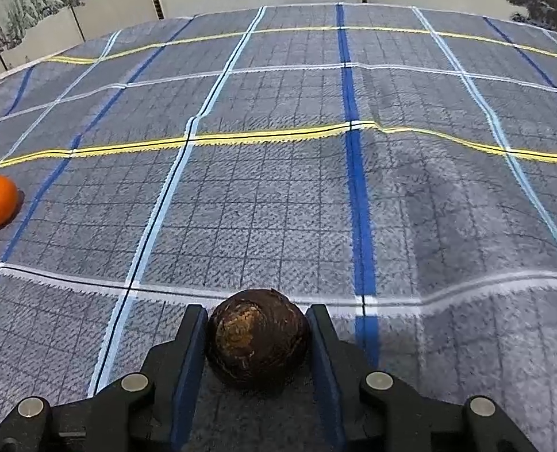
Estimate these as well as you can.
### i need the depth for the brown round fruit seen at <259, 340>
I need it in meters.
approximately 0.102 meters

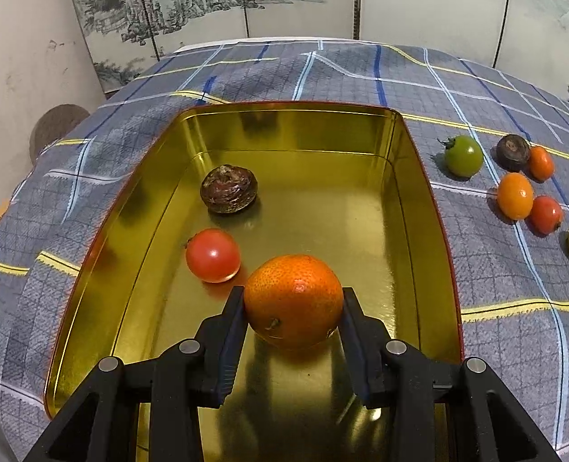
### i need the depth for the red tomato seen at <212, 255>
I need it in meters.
approximately 0.146 meters

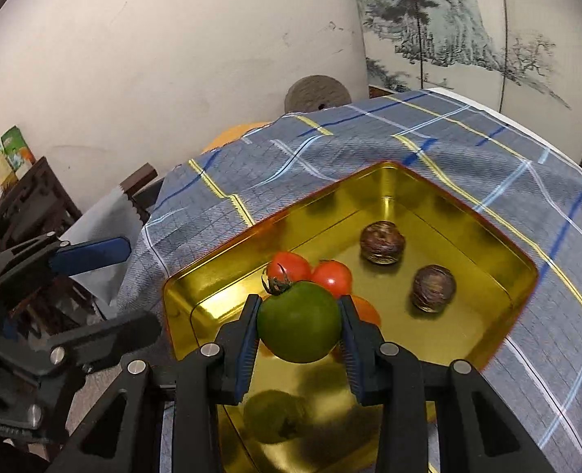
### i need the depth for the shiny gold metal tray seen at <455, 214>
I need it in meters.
approximately 0.176 meters

